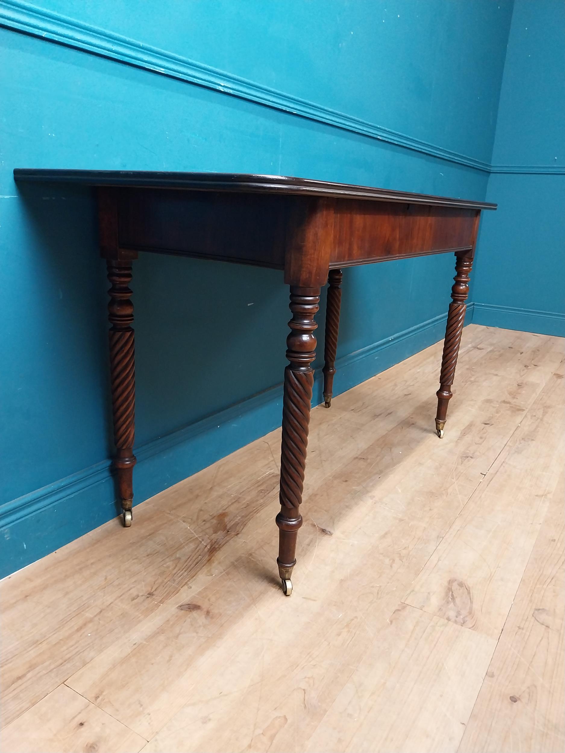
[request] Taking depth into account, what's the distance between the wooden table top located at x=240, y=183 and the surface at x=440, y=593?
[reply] 1.30 m.
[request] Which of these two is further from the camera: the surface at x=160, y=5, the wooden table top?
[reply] The surface at x=160, y=5.
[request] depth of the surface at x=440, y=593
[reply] 2.34 m.
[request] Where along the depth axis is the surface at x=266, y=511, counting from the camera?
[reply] 2.71 m.
